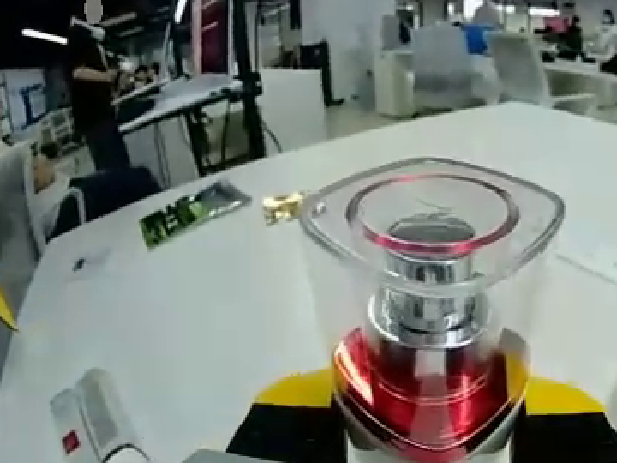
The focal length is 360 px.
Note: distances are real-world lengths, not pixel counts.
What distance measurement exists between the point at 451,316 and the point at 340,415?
44mm

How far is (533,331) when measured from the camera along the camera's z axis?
0.214m

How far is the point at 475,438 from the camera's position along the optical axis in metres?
0.066

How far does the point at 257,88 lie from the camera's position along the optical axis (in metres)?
0.804

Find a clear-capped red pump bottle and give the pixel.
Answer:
(429, 295)

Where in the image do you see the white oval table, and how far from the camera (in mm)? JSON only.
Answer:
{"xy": [197, 295], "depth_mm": 331}

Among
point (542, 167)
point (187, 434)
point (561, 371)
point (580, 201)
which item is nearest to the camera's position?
point (561, 371)

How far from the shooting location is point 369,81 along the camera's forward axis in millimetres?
4119

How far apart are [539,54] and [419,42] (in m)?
1.321

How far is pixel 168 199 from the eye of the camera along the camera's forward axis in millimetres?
561

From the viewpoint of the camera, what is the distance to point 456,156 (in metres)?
0.525

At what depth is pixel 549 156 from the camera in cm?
47.6

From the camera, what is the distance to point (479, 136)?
1.980 ft

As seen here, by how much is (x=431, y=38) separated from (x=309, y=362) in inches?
109.68

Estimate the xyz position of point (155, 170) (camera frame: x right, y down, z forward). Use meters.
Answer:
(-0.809, -0.286, 1.738)

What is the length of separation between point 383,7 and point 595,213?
4.684 m

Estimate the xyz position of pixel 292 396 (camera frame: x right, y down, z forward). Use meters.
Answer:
(-0.007, 0.045, 0.093)

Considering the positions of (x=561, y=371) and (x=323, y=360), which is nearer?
(x=561, y=371)

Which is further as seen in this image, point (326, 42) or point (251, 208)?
point (326, 42)
